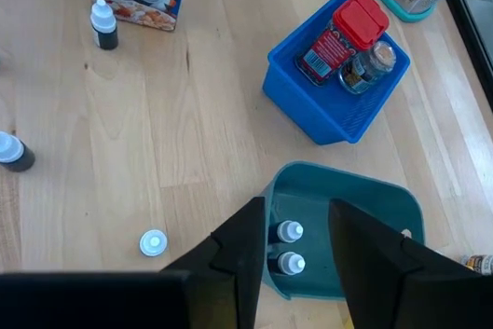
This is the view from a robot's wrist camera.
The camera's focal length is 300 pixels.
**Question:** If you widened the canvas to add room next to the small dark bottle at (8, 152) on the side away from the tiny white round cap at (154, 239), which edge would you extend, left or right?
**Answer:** left

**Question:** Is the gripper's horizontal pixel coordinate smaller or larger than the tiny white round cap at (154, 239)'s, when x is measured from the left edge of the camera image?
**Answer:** larger

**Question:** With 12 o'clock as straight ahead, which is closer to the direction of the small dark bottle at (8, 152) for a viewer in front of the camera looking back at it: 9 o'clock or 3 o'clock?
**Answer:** 3 o'clock

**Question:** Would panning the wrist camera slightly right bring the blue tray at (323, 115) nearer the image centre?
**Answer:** yes

